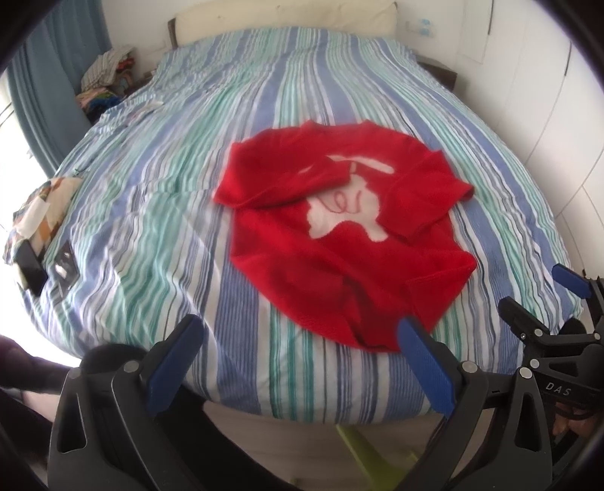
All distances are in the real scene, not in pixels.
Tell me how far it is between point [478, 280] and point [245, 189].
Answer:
Straight line: 15.5 inches.
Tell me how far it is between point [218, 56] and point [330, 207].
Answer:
Straight line: 57.6 inches.
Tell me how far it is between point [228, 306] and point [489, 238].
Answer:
Straight line: 17.1 inches.
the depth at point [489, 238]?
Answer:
Approximately 12.2 inches.
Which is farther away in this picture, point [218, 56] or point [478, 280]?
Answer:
Point [218, 56], by depth.
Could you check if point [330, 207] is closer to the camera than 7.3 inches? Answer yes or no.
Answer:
no
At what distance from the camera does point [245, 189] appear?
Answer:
Point [245, 189] sits about 14.0 inches away.
